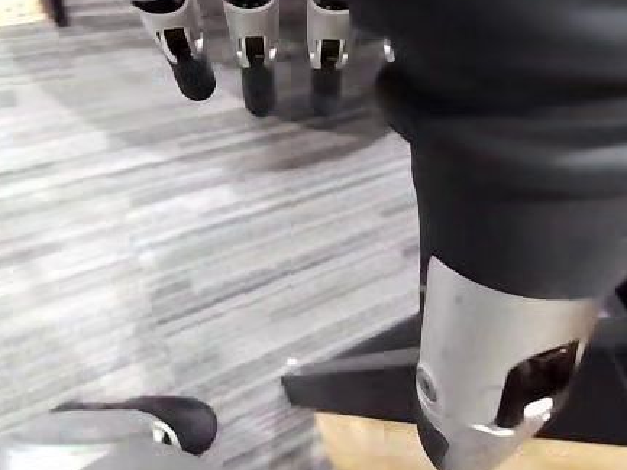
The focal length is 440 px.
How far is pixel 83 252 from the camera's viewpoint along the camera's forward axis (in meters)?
0.608

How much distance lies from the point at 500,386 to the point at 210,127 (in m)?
0.712

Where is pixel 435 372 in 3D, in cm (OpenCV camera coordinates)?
(2.4, 2.7, 9.0)

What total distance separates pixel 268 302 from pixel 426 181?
593 mm

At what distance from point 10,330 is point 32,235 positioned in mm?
130

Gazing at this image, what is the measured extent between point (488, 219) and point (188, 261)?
2.006 feet

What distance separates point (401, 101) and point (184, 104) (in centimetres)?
73.6

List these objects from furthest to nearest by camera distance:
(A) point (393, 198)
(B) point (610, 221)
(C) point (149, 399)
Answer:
1. (A) point (393, 198)
2. (C) point (149, 399)
3. (B) point (610, 221)

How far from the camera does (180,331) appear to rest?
0.603 metres

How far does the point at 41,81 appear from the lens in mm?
687

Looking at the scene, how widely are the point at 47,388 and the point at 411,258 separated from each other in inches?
21.53

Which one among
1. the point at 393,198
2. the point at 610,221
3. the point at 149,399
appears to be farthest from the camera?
the point at 393,198

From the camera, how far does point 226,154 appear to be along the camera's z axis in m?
0.720

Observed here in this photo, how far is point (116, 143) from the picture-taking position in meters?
0.678

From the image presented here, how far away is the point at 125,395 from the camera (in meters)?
0.560

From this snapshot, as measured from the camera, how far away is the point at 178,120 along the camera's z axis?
719 mm

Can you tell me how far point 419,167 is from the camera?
0.234 ft

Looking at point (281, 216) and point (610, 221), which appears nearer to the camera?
point (610, 221)

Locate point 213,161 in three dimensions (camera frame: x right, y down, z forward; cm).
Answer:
(-16.4, -12.2, 70.9)

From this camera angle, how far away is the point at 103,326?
0.581 m

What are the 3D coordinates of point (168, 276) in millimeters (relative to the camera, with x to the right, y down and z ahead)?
(-207, 59, 625)

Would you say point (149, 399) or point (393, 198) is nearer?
point (149, 399)

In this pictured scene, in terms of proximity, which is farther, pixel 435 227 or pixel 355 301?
pixel 355 301
